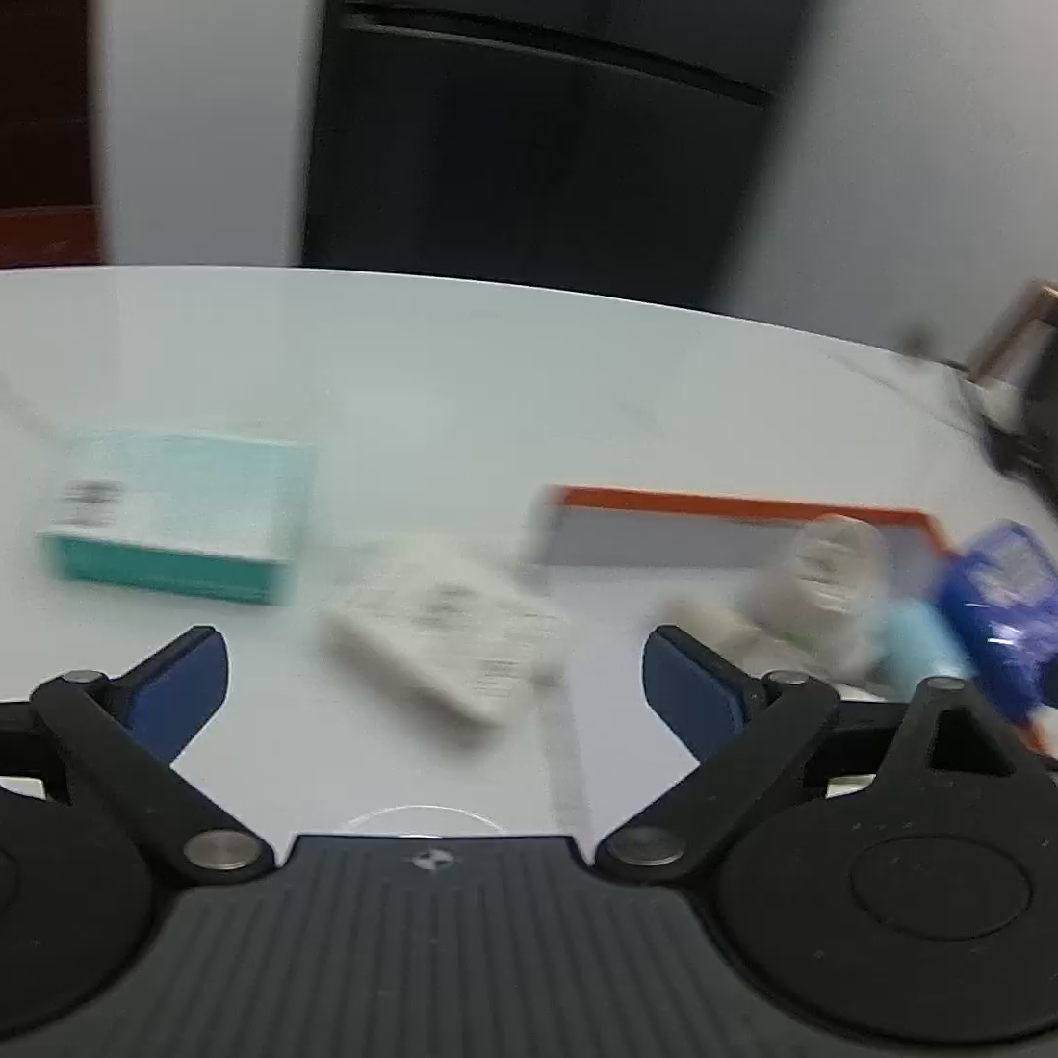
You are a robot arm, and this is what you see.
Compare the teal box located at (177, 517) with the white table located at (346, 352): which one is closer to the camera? The teal box.
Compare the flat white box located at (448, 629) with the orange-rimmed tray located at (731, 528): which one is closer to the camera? The flat white box.
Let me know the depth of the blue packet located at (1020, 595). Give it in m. 0.25 m.
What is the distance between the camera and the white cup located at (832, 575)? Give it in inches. 12 in.
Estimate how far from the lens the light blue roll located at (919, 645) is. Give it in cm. 28 cm.
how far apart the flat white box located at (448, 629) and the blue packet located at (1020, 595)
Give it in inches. 11 in.
